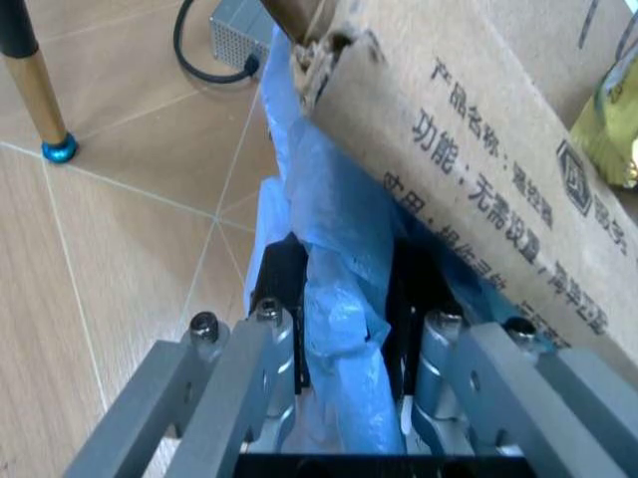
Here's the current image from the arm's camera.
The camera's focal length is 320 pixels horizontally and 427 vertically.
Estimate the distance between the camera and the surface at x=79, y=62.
Around 404 millimeters
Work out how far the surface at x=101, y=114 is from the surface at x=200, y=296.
Around 217 millimeters
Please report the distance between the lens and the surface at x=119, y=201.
Around 346 millimeters
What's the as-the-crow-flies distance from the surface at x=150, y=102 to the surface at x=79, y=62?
Around 101 millimeters
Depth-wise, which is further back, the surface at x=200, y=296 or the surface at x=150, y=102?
The surface at x=150, y=102
